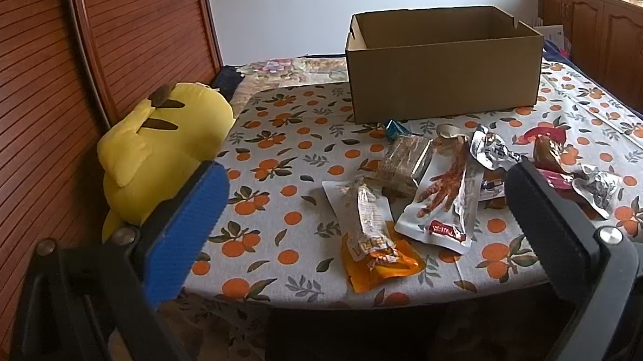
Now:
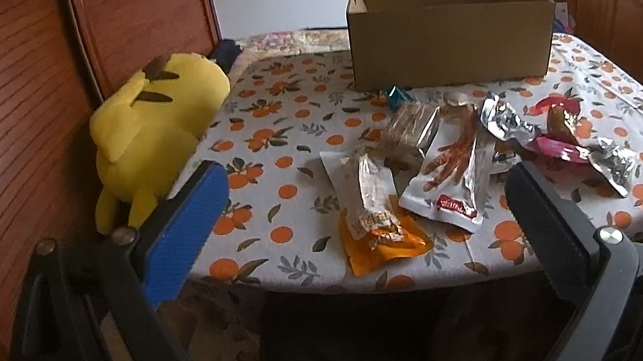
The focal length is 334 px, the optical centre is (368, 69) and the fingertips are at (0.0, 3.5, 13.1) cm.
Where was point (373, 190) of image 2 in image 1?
[371, 216]
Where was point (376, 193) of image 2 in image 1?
[374, 220]
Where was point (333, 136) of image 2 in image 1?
[334, 166]
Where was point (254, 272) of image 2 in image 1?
[264, 290]
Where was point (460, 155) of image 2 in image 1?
[451, 184]
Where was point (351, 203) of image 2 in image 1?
[351, 228]
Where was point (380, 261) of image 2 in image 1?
[378, 280]
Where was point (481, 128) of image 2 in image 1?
[471, 158]
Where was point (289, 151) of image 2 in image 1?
[293, 181]
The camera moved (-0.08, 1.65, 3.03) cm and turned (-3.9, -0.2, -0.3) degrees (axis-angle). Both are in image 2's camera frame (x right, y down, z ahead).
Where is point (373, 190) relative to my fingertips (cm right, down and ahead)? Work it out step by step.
Match in image 1: (371, 216)
Lens distortion: small
Corrected for the turn = (371, 216) rotated by (3.9, 0.2, 0.3) degrees = (371, 190)
Parallax in x = 371 − 373 = -2 px, too small to triangulate
Depth ≈ 28.9 cm
Right of the camera ≈ 0.4 cm
Down from the camera ≈ 11.0 cm
Offset = (right, down, depth) − fingertips = (0.4, 11.0, 28.9) − (0.0, 3.5, 13.1) = (0.4, 7.5, 15.8) cm
Between the fingers? no
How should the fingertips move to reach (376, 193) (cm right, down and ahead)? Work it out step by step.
Match in image 1: (374, 220)
Lens distortion: small
Corrected for the turn = (374, 220) rotated by (3.9, 0.2, 0.3) degrees = (374, 193)
Parallax in x = 374 − 376 = -2 px, too small to triangulate
Depth ≈ 28.6 cm
Right of the camera ≈ 0.7 cm
Down from the camera ≈ 11.3 cm
Offset = (right, down, depth) − fingertips = (0.7, 11.3, 28.6) − (0.0, 3.5, 13.1) = (0.7, 7.8, 15.5) cm
Between the fingers? no
